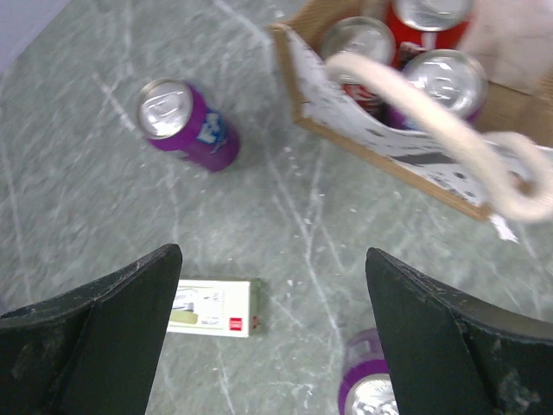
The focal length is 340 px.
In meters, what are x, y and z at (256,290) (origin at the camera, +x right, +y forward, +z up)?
(-0.021, 0.356, -0.085)

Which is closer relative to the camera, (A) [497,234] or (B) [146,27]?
(A) [497,234]

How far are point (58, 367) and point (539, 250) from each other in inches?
14.85

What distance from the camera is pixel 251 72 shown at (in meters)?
0.396

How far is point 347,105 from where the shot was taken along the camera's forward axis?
0.222m

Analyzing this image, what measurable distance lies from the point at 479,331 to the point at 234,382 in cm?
34.4

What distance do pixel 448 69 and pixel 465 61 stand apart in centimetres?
1.2

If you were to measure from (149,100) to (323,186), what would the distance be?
0.188 metres

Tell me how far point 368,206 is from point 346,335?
13.3 cm

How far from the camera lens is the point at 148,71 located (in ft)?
1.406

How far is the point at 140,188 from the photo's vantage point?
412 millimetres

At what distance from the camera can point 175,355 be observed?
37.9 centimetres

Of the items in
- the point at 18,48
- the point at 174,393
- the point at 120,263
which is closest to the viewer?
the point at 174,393

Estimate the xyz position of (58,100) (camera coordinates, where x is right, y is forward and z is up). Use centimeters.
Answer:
(-29.6, 45.6, 14.8)

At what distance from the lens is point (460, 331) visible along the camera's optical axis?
76 millimetres

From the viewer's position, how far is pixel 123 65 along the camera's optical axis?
1.436ft

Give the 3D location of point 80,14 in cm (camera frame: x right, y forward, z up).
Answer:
(-27.0, 46.3, 27.0)

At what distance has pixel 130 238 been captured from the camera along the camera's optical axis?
16.06 inches

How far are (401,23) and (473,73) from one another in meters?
0.064

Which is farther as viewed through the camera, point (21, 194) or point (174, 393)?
point (21, 194)

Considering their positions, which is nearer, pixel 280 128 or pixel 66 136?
pixel 280 128

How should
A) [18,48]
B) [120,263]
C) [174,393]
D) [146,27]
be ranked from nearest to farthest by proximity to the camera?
[174,393]
[120,263]
[146,27]
[18,48]

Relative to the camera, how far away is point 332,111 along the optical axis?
0.892 ft
